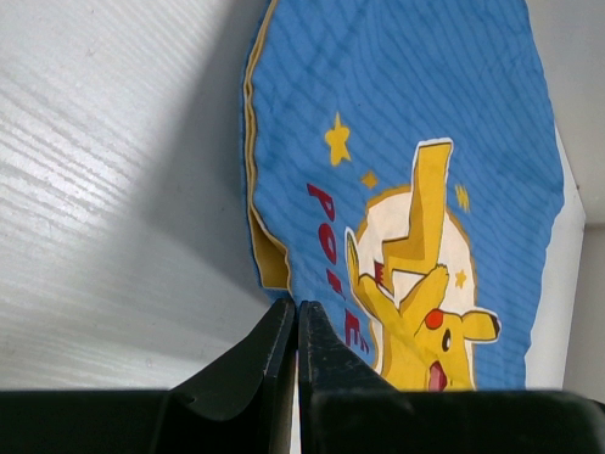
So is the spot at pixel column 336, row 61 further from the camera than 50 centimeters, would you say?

No

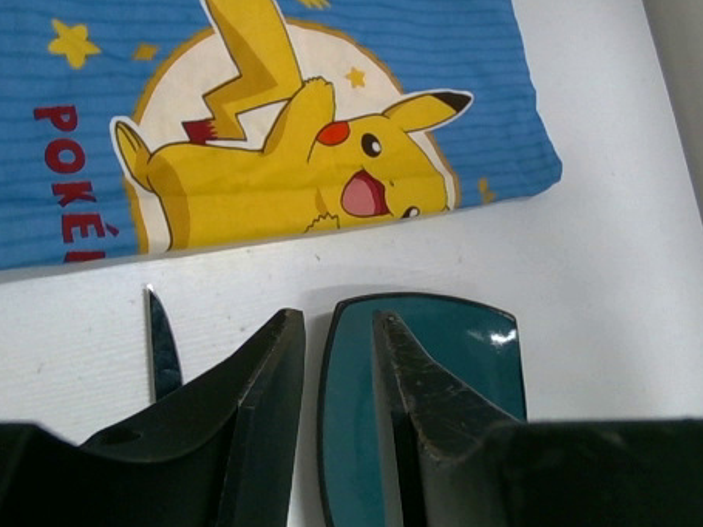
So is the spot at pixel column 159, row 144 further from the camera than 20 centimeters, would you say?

Yes

